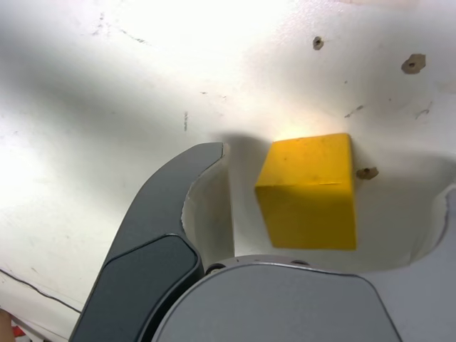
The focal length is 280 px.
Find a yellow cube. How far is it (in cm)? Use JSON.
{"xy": [304, 184], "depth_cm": 11.4}
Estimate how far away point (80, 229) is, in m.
0.292
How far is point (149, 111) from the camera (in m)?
0.169
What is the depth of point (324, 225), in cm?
12.3
